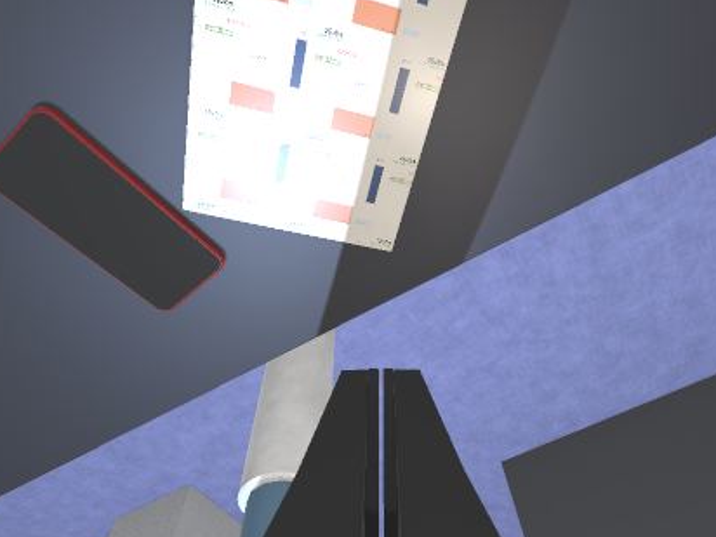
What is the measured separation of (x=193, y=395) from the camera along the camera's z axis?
0.456 meters

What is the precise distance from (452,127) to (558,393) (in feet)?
4.608

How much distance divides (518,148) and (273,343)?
25.0 cm

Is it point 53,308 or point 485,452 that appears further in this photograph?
point 485,452

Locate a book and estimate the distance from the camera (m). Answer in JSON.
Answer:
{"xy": [318, 80], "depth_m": 0.308}

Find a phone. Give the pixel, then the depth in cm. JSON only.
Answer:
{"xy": [101, 209], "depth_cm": 35.6}

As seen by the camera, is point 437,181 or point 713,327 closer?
point 437,181

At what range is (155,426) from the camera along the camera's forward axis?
1.558 metres

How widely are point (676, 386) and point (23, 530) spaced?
7.411 ft

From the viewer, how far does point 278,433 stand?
0.528m

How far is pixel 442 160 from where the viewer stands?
1.141 feet

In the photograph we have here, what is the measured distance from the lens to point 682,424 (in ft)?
4.702

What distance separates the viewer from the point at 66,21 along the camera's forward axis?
0.305 metres

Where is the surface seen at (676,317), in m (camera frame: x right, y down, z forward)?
(0.923, 0.140, 1.379)

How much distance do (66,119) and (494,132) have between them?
277 mm

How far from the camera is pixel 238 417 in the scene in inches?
60.92

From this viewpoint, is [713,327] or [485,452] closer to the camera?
[713,327]

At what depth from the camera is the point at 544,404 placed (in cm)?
154.5

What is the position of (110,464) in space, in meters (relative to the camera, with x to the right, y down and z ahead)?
(-0.786, 0.627, 1.641)
